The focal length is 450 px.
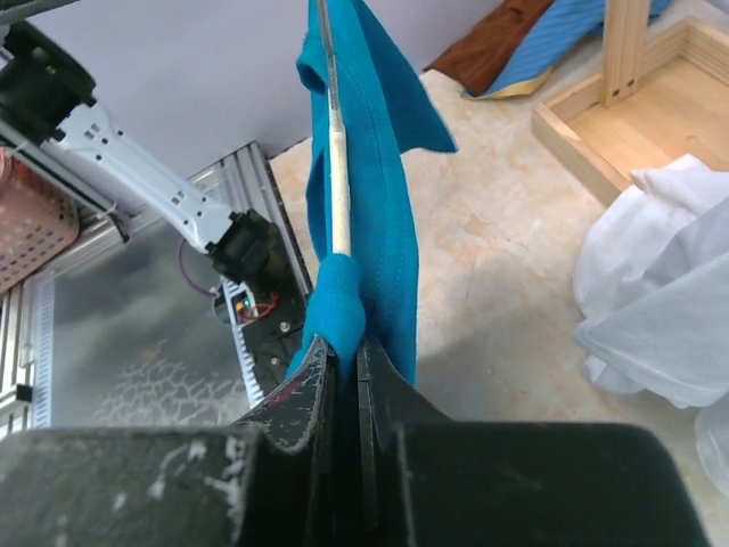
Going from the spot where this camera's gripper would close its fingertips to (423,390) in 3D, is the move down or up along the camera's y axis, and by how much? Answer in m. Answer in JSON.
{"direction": "down", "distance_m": 0.117}

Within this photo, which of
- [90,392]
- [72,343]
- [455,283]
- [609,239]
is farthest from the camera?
[72,343]

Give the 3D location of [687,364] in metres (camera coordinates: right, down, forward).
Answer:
(0.150, 0.040, 0.205)

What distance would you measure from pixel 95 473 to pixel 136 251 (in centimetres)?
88.7

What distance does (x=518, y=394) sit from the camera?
50.3cm

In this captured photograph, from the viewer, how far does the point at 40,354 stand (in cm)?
78.0

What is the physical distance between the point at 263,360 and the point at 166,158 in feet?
1.435

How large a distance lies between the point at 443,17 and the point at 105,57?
54.6 cm

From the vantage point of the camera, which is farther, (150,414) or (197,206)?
(150,414)

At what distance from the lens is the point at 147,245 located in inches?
32.12

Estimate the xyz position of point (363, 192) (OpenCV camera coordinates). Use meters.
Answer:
(0.000, -0.032, 0.167)

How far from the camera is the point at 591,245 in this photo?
0.526 m

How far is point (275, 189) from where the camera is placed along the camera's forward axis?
2.543ft

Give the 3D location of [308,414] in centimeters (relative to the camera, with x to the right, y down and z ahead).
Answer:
(-1.0, 2.4, 7.8)

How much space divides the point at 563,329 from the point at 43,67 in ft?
1.972

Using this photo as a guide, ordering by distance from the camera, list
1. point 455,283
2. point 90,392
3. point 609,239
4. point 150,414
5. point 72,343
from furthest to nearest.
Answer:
point 72,343 > point 90,392 > point 150,414 > point 455,283 > point 609,239

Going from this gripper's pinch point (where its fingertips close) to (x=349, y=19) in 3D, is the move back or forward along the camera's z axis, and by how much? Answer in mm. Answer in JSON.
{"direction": "forward", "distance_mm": 39}

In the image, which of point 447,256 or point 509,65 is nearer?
point 447,256

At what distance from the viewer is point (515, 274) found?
0.566 metres

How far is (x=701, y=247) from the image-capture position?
249 mm

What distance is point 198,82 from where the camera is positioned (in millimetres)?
724

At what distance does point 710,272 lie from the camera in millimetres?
162

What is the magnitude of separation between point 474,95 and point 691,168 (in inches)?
12.66

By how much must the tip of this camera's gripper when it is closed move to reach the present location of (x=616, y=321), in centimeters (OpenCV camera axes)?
(12.2, 0.1, 5.9)

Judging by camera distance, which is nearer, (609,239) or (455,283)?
(609,239)

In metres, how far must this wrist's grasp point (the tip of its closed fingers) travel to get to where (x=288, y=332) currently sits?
0.492

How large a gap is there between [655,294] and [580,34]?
1.951 feet
